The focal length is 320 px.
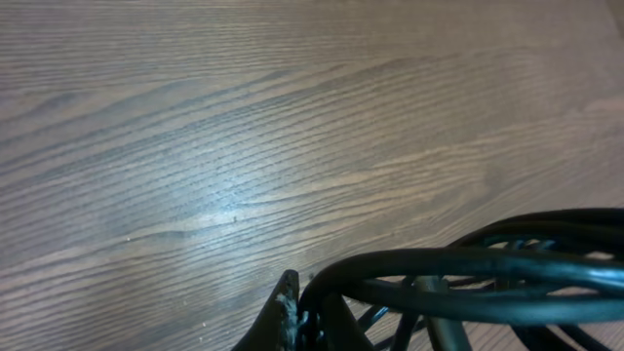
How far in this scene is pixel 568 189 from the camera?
0.464m

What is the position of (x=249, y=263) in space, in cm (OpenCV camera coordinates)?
(-5.4, 7.5, 26.9)

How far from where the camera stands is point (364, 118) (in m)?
0.349

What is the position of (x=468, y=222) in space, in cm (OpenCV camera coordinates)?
(18.4, 5.6, 37.4)

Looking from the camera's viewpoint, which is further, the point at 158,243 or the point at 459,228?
the point at 459,228

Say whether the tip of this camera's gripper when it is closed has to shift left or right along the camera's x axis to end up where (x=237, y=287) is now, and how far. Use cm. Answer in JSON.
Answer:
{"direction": "left", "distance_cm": 6.2}

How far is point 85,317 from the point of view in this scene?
0.719ft

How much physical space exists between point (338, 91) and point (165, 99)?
0.173 m

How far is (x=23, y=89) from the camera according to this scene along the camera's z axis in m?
0.235

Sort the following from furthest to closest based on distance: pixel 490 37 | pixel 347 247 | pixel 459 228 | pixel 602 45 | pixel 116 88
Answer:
1. pixel 602 45
2. pixel 490 37
3. pixel 459 228
4. pixel 347 247
5. pixel 116 88

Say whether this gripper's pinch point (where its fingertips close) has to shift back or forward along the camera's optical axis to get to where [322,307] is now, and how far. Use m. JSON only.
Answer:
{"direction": "back", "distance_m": 0.024}

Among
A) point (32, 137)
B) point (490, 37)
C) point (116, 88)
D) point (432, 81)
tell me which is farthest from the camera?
point (490, 37)

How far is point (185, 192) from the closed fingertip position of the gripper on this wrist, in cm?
19.8

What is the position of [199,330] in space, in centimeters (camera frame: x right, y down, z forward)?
(-8.8, 11.9, 24.4)

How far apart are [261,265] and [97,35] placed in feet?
0.780

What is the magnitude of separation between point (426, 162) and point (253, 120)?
0.673ft

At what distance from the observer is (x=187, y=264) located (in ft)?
0.823

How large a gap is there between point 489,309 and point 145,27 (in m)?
0.325

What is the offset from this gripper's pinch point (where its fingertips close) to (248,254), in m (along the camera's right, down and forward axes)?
(-0.054, 0.034, 0.175)

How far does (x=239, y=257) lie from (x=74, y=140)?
156 millimetres

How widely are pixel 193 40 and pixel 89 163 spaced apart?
14.2 centimetres

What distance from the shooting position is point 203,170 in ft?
0.891

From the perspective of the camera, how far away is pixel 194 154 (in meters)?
0.272

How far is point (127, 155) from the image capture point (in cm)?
25.2

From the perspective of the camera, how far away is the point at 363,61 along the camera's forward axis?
0.367 metres

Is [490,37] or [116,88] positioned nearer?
[116,88]
